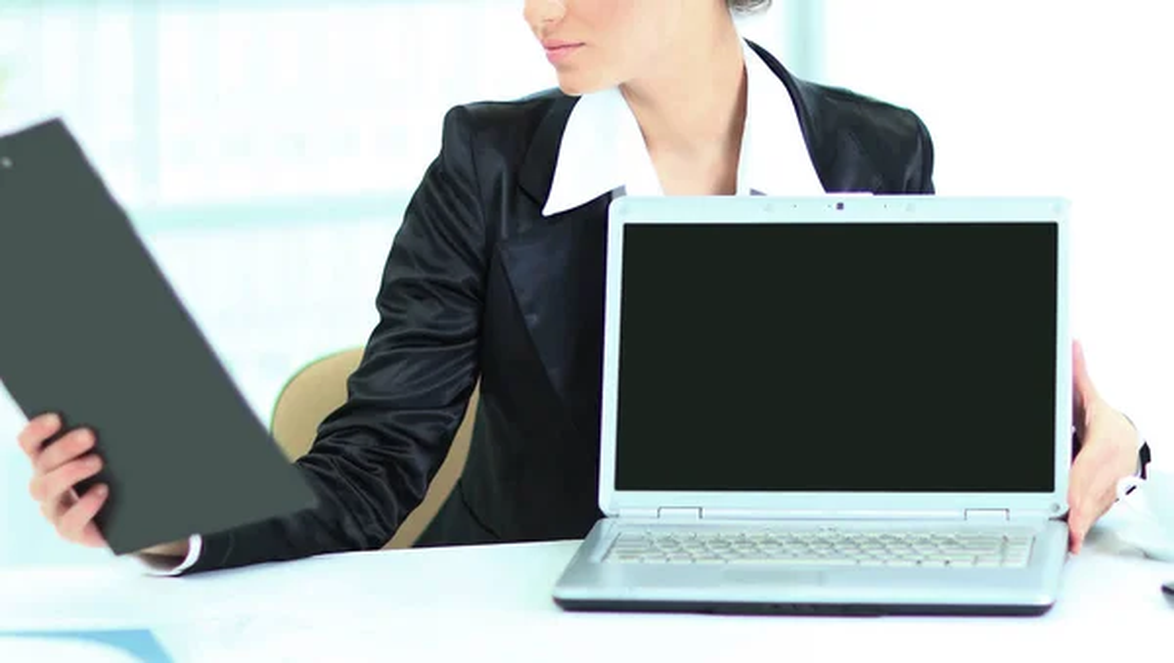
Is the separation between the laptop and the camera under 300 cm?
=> Yes.
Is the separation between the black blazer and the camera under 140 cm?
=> No.
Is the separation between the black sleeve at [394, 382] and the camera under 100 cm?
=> No.
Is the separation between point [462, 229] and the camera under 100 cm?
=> No.
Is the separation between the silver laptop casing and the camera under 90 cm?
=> No.
